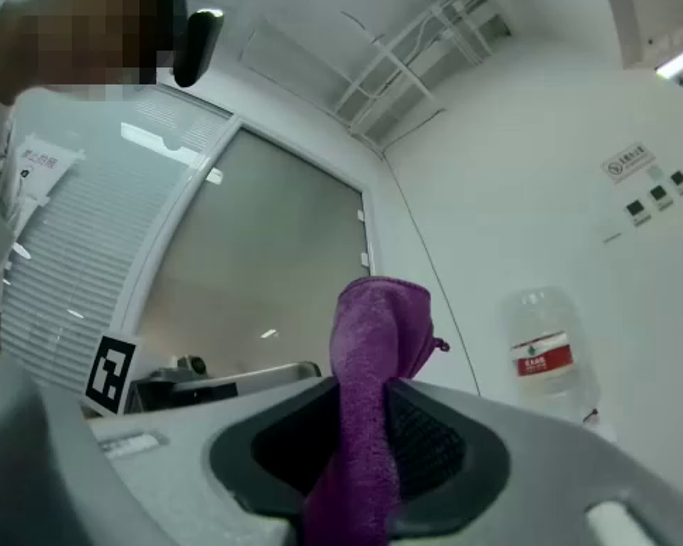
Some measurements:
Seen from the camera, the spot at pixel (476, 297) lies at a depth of 873 mm.
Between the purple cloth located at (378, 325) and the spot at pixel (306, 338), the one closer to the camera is the purple cloth located at (378, 325).
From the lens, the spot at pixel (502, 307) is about 604 mm away.
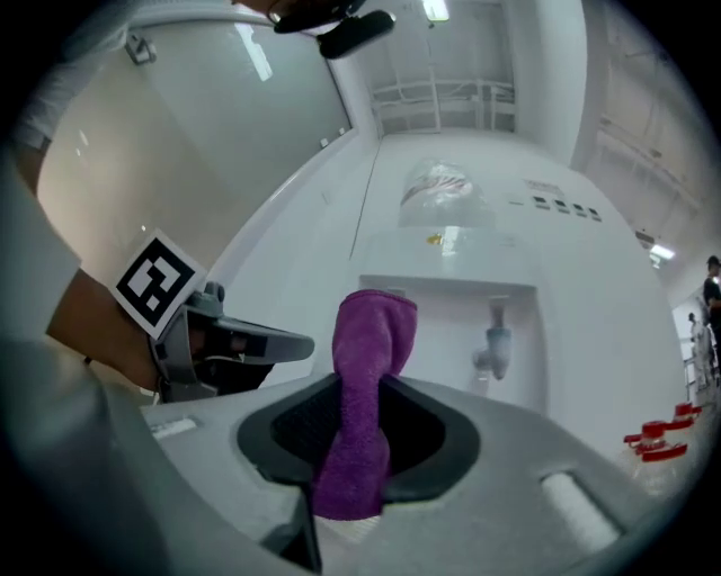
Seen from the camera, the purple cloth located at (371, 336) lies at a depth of 105 mm.
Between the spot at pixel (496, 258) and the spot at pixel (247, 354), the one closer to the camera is the spot at pixel (247, 354).
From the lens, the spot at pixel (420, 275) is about 218 mm away.
